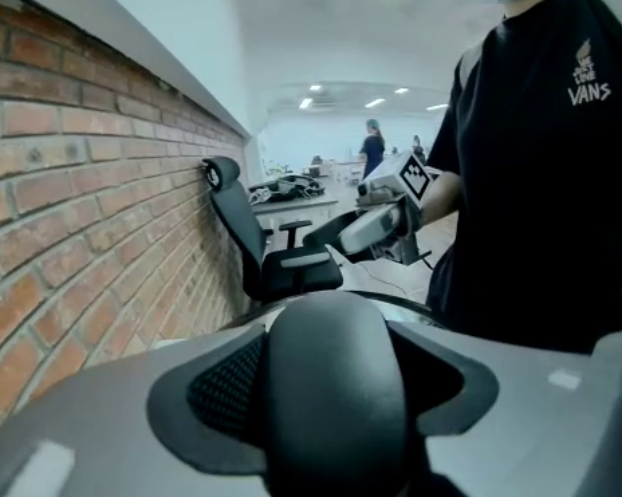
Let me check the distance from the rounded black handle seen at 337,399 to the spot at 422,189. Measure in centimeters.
About 26.9 cm.
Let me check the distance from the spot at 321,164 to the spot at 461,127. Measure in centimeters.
About 563.6 cm.
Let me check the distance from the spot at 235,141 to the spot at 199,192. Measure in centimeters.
About 128.5 cm.
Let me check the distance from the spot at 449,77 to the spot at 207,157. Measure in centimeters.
About 382.8 cm.
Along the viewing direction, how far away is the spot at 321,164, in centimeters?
It's 538.8 cm away.
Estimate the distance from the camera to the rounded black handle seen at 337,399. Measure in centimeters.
The rounded black handle seen at 337,399 sits about 7.5 cm away.
